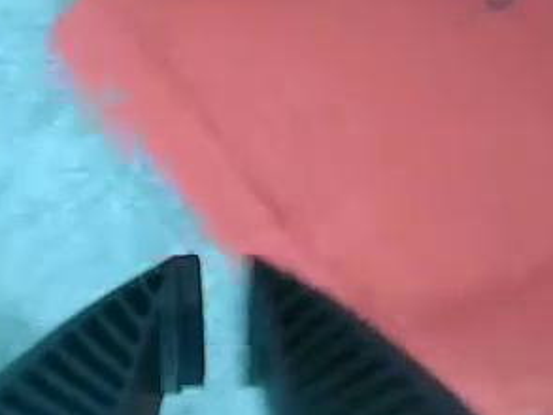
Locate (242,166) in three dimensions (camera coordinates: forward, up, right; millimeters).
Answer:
(206, 10, -8)

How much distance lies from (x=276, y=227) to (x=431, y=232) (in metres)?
0.037

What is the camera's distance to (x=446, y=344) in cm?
20.9

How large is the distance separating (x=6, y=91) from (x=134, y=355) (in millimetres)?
123

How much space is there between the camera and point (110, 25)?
0.202 metres

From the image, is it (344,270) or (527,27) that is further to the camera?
(344,270)

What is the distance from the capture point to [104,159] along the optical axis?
212 mm

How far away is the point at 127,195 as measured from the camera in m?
0.213

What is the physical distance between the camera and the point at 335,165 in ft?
0.661

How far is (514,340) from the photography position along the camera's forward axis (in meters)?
0.206

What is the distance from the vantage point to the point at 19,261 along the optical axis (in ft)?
0.734

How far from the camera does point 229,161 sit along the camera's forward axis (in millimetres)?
206

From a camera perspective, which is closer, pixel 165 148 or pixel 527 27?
pixel 527 27

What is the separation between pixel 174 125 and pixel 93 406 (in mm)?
114

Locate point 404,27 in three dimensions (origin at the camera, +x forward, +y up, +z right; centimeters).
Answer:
(19.0, 4.1, 2.9)

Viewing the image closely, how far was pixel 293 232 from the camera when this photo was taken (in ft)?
0.683

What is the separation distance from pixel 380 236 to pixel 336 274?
0.014m

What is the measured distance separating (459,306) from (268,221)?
4.9cm

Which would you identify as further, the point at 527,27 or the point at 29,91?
the point at 29,91

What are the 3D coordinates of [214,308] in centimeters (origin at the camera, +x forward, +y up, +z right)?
(21.8, -2.5, -1.6)
